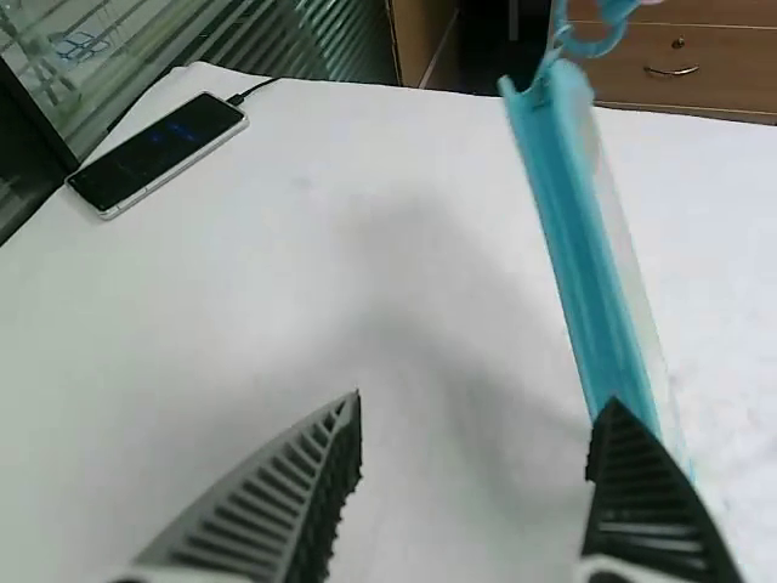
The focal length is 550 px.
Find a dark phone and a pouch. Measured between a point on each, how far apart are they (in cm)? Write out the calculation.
Dark phone: at (158, 151), depth: about 53.8 cm
Pouch: at (583, 243), depth: about 21.3 cm
Difference across the image: about 32.3 cm
Depth difference = 53.8 - 21.3 = 32.5 cm
Distance = sqrt(difference across the image^2 + depth difference^2) = sqrt(32.3^2 + 32.5^2) = 45.8 cm
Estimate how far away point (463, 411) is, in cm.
34.2
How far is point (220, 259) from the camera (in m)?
0.448
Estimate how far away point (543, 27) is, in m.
1.690
